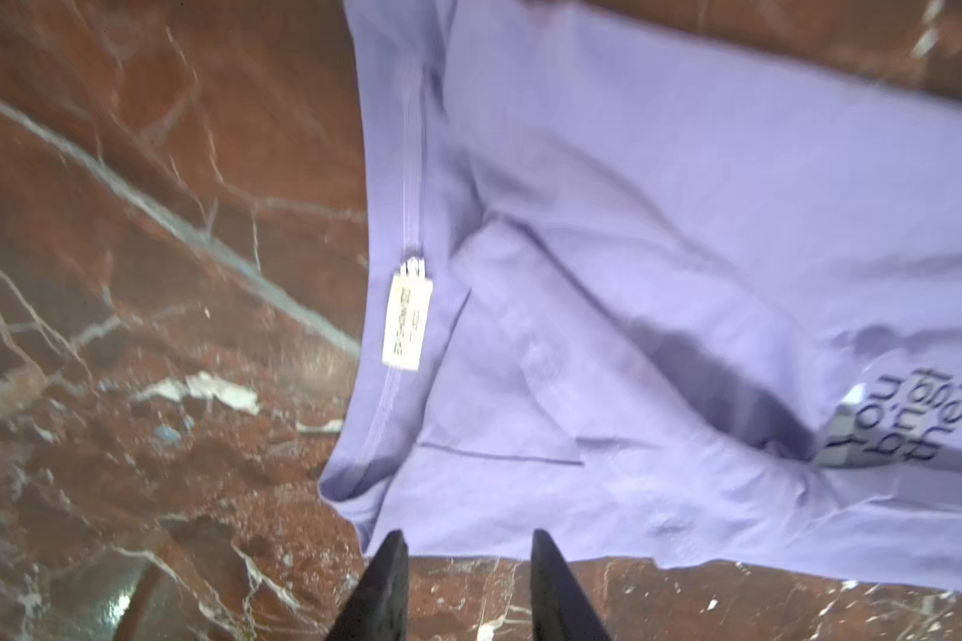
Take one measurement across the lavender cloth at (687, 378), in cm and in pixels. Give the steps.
True span ≈ 20.4 cm
Endpoints: (673, 566), (714, 42)
Apparent span = sqrt((714 - 673)^2 + (566 - 42)^2) = 526 px
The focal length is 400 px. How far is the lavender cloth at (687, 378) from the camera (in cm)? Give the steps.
Depth = focal length * true span / apparent span = 400 * 20.4 / 526 = 15.5 cm
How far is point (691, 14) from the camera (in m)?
0.135
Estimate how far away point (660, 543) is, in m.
0.186
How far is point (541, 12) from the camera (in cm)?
12.8
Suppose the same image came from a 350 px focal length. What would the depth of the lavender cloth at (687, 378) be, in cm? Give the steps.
Depth = focal length * true span / apparent span = 350 * 20.4 / 526 = 13.6 cm
